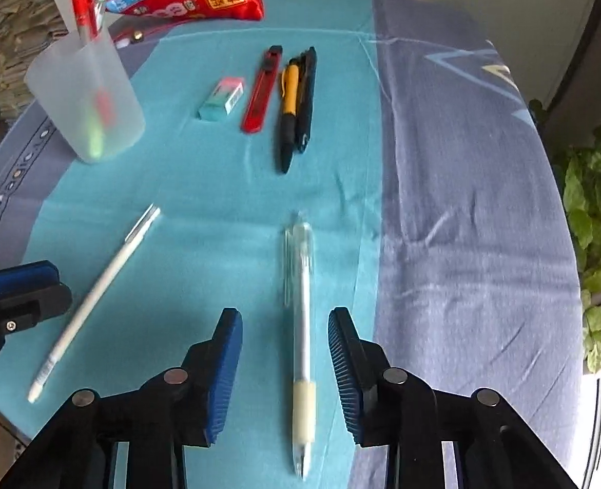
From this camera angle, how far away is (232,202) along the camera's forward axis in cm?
18.4

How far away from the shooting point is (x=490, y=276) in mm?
155

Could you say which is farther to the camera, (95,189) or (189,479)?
(95,189)

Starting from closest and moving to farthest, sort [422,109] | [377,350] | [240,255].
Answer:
1. [377,350]
2. [240,255]
3. [422,109]

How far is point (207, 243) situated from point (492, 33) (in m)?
0.741

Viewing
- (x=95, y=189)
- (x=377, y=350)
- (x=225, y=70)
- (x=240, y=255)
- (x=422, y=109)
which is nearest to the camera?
(x=377, y=350)

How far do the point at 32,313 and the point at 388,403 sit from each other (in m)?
0.151

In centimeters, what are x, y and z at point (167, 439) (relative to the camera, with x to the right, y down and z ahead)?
(-2.8, 4.3, 5.5)

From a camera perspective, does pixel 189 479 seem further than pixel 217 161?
No

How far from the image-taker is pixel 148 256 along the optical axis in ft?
0.556

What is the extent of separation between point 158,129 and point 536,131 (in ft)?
1.066

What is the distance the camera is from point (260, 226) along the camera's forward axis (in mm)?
176

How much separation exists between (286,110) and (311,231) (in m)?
0.098

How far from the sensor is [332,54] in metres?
0.258

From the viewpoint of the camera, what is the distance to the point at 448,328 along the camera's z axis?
14.5 cm

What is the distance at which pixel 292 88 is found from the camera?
22.5 cm

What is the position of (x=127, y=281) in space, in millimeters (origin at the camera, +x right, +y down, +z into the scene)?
(-100, 22, 163)

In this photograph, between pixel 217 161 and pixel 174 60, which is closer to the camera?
pixel 217 161

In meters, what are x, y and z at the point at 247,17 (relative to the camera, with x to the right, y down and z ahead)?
(-0.060, -0.269, 0.301)

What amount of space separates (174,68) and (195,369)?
0.296 metres

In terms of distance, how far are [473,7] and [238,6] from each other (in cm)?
52.1

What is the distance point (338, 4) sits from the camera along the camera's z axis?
0.321m

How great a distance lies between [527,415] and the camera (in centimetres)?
11.9
